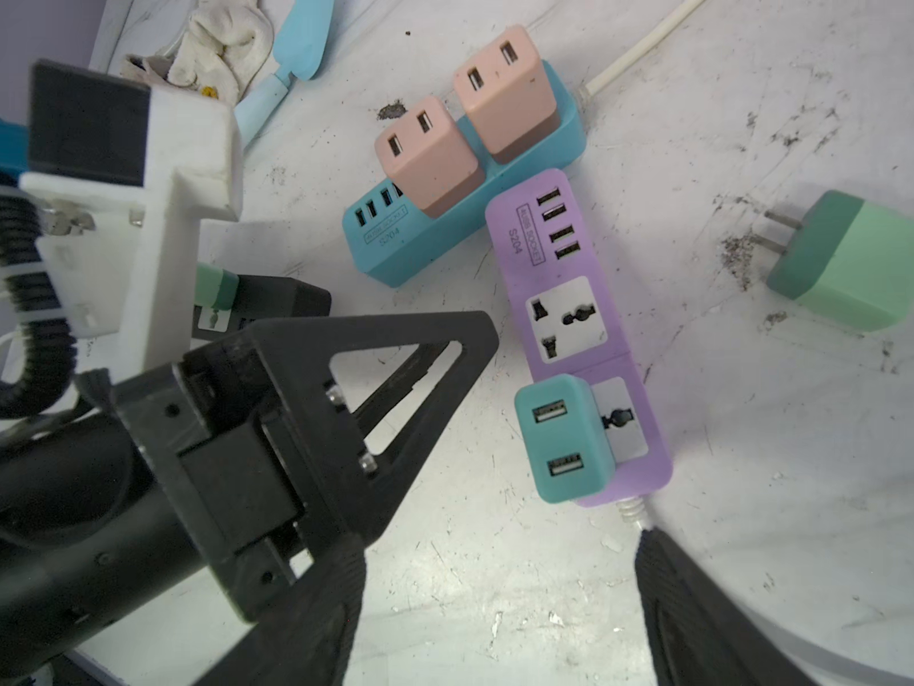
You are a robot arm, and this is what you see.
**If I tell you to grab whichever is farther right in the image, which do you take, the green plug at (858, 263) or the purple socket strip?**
the green plug

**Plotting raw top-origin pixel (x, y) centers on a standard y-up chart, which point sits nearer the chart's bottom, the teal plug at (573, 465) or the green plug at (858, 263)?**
the green plug

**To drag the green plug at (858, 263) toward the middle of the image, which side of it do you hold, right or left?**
left

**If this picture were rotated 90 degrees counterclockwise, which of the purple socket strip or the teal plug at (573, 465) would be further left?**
the purple socket strip

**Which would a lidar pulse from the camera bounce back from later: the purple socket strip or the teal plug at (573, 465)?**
the purple socket strip

